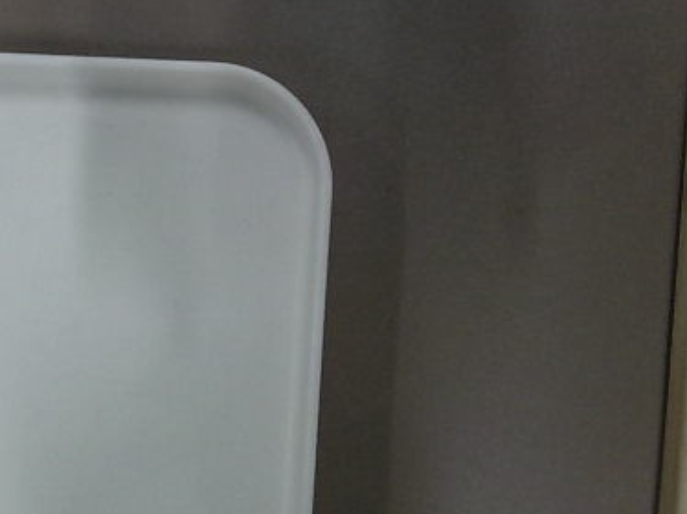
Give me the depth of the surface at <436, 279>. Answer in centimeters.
24.6 centimetres
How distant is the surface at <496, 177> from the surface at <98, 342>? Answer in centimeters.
12.6 centimetres
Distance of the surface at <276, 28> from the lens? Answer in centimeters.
24.3 centimetres
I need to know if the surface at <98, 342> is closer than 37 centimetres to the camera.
yes
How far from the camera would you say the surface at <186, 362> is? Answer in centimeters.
24.9 centimetres
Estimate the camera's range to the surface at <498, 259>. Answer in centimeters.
24.5 centimetres
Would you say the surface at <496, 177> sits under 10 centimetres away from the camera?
no
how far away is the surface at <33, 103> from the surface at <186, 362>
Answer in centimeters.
9.0 centimetres
